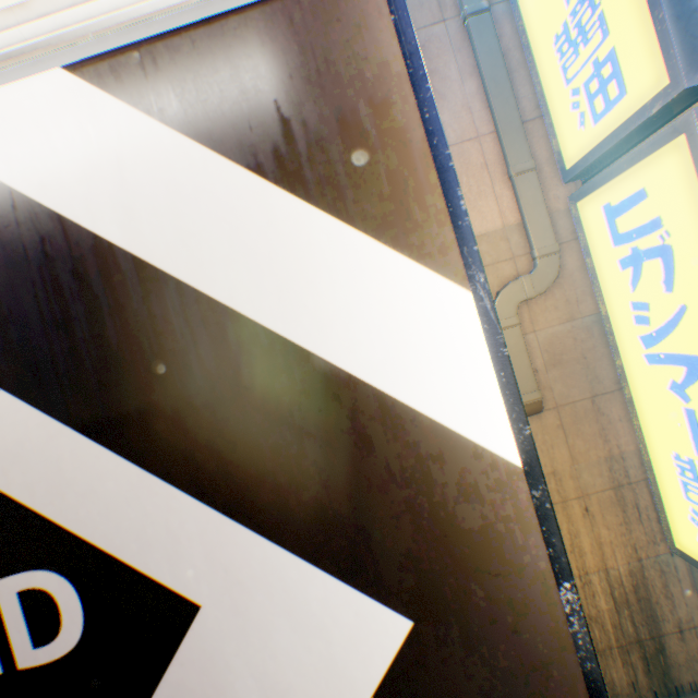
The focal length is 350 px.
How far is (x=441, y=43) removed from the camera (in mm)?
4574

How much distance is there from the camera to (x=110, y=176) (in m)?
0.95

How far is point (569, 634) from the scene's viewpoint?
0.92 meters

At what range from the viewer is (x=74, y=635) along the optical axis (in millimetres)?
971

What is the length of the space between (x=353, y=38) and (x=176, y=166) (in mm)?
579

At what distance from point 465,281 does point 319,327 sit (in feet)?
1.33

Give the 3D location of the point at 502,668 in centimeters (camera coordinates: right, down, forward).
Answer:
(41, 85, 93)

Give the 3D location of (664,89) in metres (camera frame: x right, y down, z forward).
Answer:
(2.59, -2.12, 2.86)

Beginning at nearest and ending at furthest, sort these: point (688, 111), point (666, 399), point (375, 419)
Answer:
point (375, 419)
point (688, 111)
point (666, 399)

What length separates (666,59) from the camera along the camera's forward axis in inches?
109

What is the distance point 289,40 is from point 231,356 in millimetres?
852

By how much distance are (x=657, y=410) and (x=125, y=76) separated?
17.1 ft

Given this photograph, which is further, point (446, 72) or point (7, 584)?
point (446, 72)

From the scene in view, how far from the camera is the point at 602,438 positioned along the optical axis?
15.0 ft

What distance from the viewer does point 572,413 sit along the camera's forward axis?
4582 millimetres

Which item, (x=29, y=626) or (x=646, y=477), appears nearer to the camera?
(x=29, y=626)

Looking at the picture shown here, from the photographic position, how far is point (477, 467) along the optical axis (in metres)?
0.92

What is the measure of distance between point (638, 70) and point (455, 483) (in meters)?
4.12

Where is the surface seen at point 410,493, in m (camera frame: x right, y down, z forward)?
(0.16, 0.39, 0.93)

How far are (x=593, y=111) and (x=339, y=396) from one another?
4490mm

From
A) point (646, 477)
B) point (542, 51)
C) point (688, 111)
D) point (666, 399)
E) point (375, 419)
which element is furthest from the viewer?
point (646, 477)

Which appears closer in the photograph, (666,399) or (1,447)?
(1,447)

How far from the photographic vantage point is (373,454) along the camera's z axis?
93 cm
